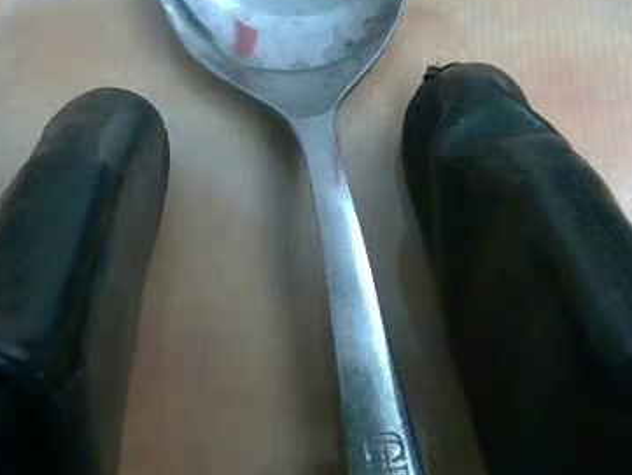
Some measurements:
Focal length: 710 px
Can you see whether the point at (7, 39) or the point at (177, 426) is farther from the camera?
the point at (7, 39)
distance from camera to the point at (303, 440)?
3.4 in
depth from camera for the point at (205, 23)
4.5 in
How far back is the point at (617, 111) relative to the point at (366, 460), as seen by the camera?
1.3 in
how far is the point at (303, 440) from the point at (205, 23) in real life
2.7 in
